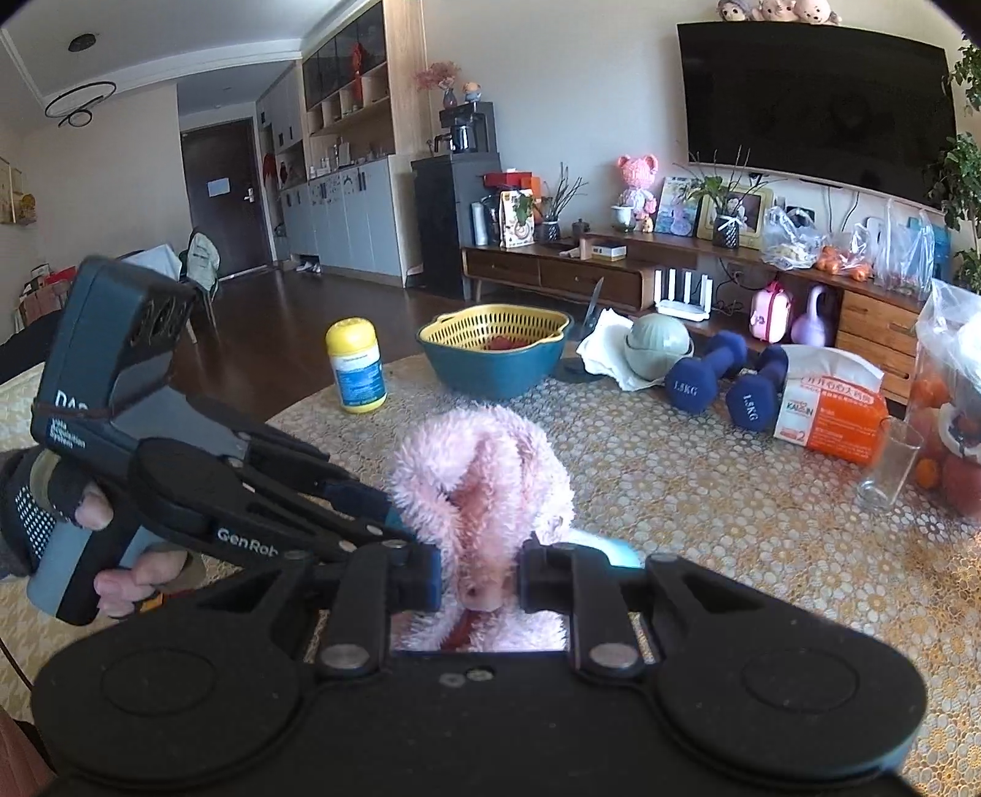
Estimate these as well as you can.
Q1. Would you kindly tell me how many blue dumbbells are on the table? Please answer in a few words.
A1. Two dumbbells

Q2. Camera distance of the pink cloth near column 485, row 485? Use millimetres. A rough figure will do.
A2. 113 mm.

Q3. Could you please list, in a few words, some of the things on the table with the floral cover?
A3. Yellow-topped bottle, basket, dumbbells, tissue pack, empty glass, bag of fruit

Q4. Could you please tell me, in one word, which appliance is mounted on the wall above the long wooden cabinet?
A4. Television

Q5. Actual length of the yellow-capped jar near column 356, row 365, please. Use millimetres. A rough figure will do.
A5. 120 mm.

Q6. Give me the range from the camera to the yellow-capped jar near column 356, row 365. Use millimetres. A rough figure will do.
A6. 538 mm.

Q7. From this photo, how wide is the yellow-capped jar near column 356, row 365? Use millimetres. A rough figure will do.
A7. 62 mm.

